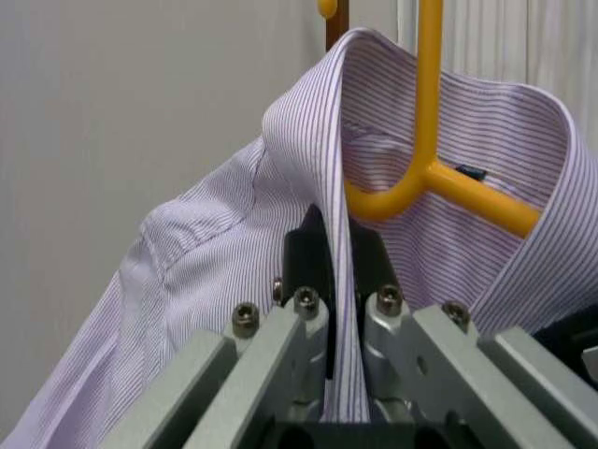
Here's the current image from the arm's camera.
- Ranking the point at (315, 169) and the point at (410, 235) by distance from the camera, which comes out farther?
= point at (410, 235)
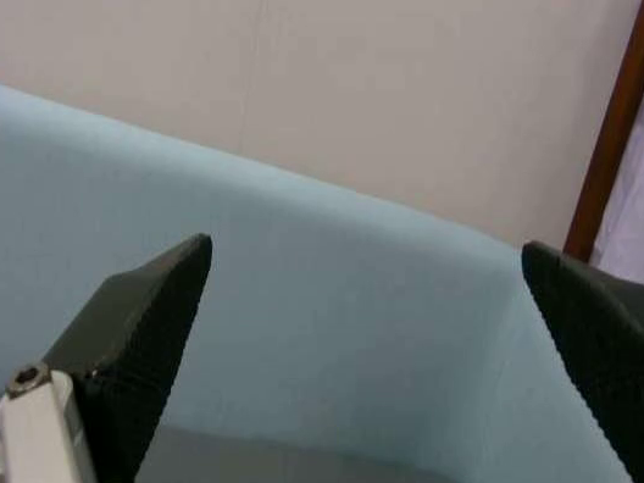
- Ranking the point at (137, 157) and the point at (512, 278) by distance from the camera, which comes out farther?
= point at (512, 278)
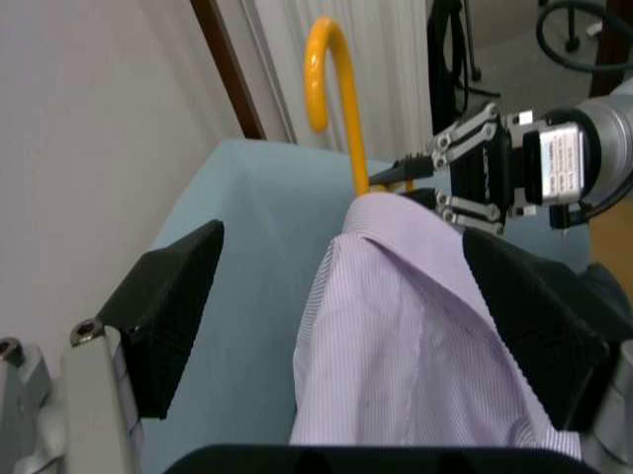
- Ranking the point at (241, 303) and the point at (61, 73) by distance from the camera, which comes out farther?
= point at (241, 303)
